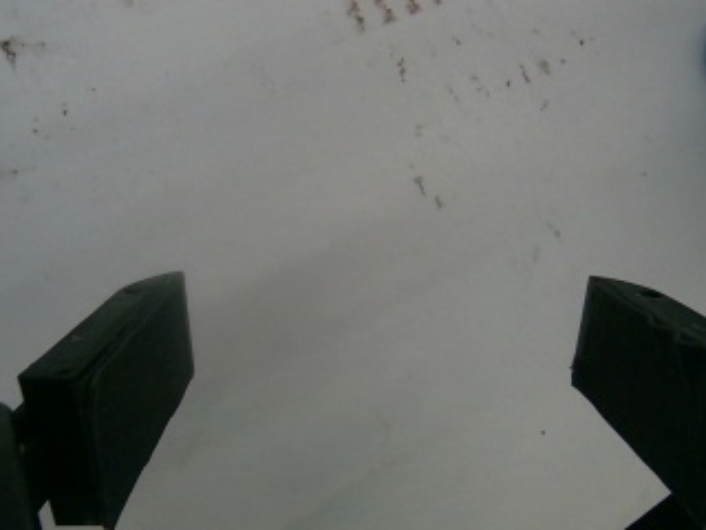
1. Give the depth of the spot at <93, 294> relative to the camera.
around 149 mm
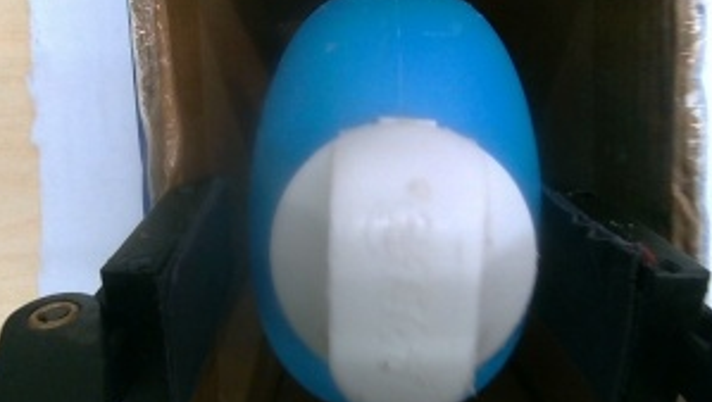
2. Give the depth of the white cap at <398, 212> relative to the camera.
around 62 mm
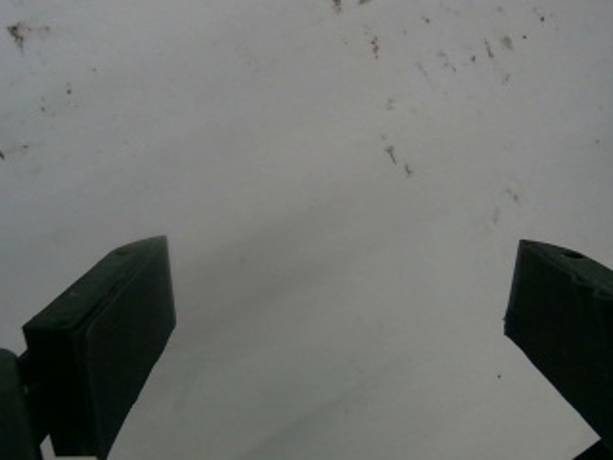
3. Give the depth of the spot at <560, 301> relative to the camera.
around 78 mm
